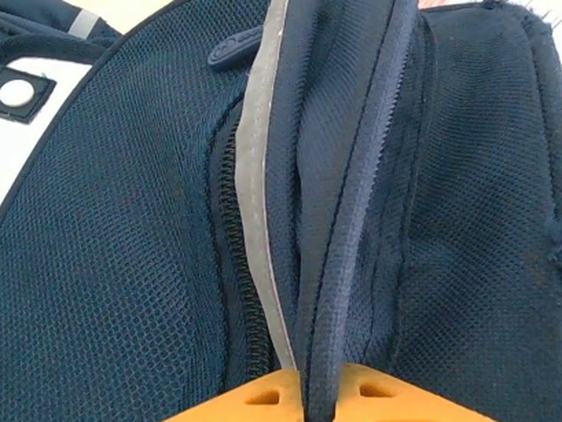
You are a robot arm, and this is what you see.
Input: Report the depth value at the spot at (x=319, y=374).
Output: Relative to the camera, the spot at (x=319, y=374) sits at a depth of 7.6 cm.
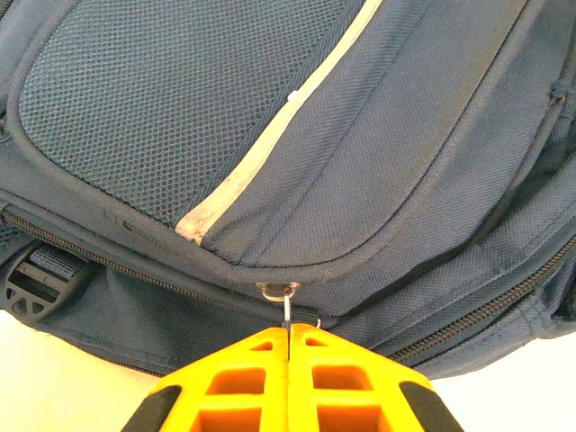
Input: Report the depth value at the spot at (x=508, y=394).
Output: Relative to the camera, the spot at (x=508, y=394) sits at a depth of 16.2 cm.
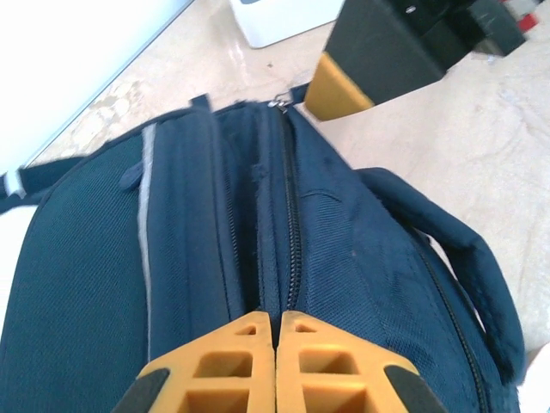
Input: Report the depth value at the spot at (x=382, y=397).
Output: Relative to the camera, the spot at (x=382, y=397) sits at a depth of 5.4 cm.
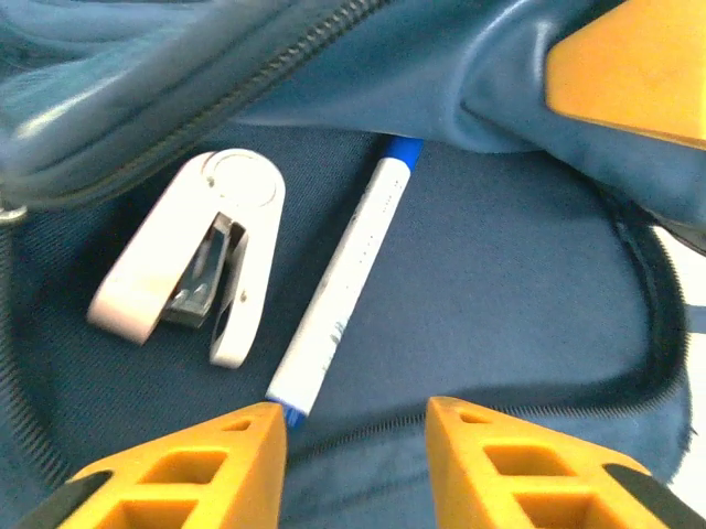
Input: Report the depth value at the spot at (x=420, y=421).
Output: Relative to the camera, the spot at (x=420, y=421) sits at a depth of 13.9 cm.
